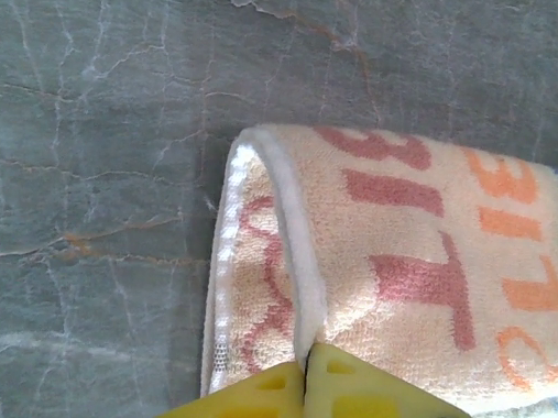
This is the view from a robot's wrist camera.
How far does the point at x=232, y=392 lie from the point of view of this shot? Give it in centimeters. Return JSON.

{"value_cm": 7.5}

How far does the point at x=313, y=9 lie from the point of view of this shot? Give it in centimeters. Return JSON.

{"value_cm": 16.1}

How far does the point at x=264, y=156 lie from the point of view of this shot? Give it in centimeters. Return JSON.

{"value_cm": 12.5}

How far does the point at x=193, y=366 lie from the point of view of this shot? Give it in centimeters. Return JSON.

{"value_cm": 16.8}

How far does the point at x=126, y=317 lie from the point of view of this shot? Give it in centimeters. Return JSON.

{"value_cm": 15.6}

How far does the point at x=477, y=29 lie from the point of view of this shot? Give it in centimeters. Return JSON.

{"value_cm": 18.7}

